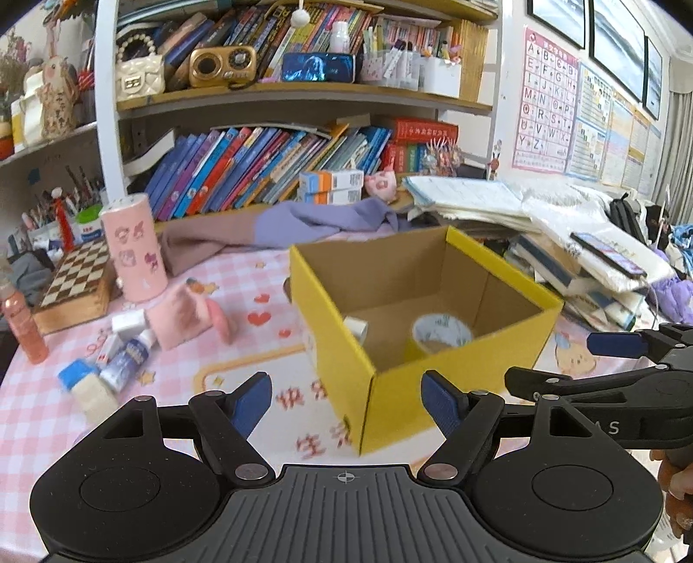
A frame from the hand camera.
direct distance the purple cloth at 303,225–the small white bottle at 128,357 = 17.2 in.
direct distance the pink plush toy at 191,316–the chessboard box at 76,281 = 10.8 in.
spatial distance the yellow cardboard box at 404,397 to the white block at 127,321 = 14.2 in.
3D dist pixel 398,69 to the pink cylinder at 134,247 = 24.9 in.
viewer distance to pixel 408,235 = 17.1 in.
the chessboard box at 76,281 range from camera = 16.4 in.
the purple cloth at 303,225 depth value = 25.8 in.
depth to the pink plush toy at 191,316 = 15.4 in.
